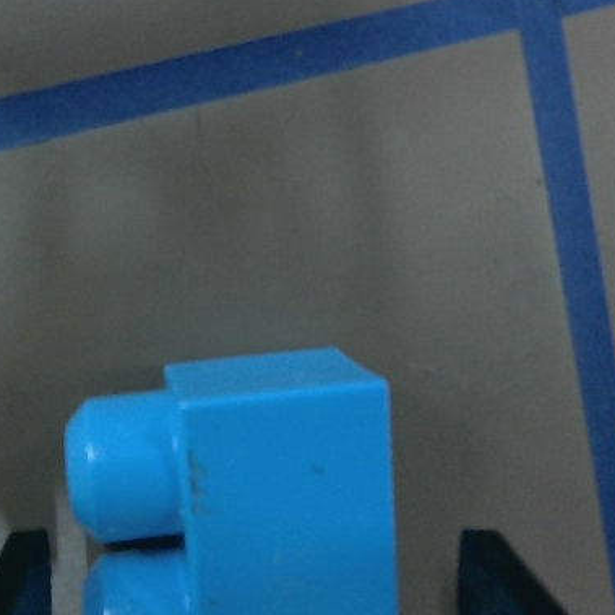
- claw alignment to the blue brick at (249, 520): 0 centimetres to the left; 2 centimetres up
